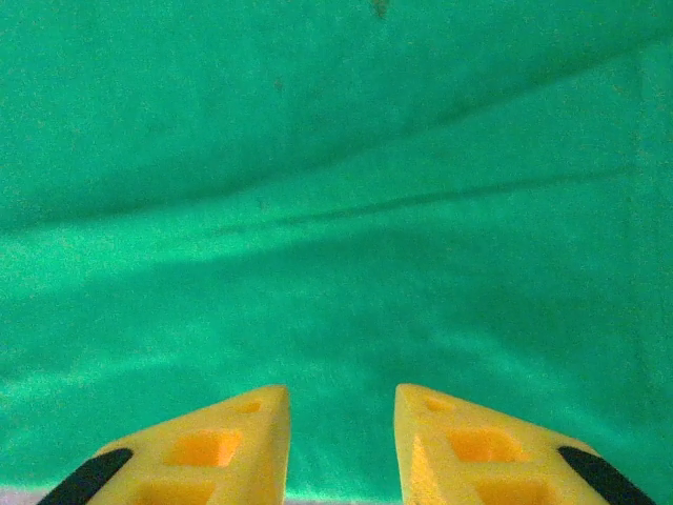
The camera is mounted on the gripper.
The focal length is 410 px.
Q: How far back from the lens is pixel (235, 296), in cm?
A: 13.3 cm
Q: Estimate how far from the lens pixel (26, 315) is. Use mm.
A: 159 mm
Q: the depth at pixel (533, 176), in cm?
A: 9.8 cm
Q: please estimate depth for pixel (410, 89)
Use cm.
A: 10.3 cm
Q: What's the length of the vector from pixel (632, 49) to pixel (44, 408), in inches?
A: 9.1 in
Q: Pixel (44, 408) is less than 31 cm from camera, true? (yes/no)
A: yes
